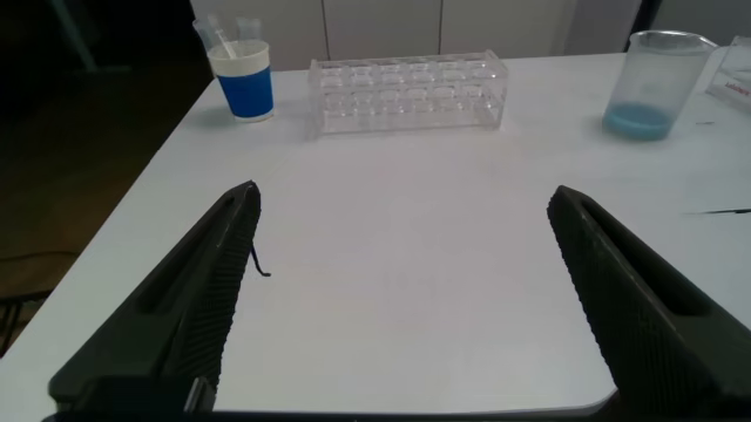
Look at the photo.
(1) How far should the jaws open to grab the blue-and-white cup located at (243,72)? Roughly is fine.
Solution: about 0.06 meters
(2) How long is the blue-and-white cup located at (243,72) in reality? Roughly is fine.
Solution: about 0.11 meters
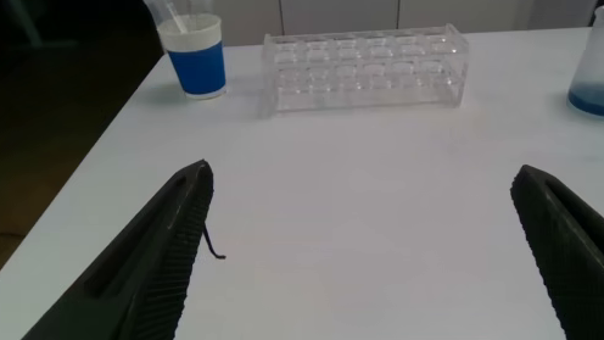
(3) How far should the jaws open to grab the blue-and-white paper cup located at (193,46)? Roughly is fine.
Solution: about 0.06 meters
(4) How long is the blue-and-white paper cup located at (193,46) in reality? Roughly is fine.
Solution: about 0.10 meters
